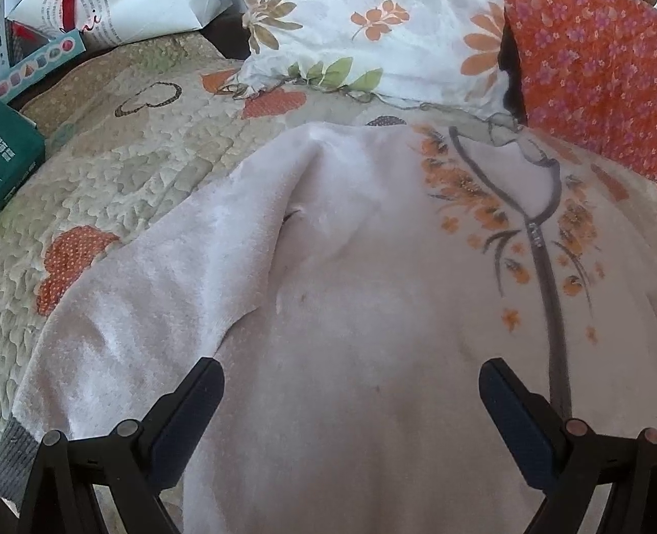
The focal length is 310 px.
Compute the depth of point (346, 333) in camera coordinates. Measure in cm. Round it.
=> Roughly 19 centimetres.
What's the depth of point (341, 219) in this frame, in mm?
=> Its depth is about 254 millimetres.
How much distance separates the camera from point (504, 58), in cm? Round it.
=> 38 centimetres or so.
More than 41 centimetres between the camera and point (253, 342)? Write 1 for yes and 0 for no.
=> 0
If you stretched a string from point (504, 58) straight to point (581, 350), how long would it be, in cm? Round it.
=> It comes to 48 centimetres.
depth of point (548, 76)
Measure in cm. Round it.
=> Depth: 38 centimetres.
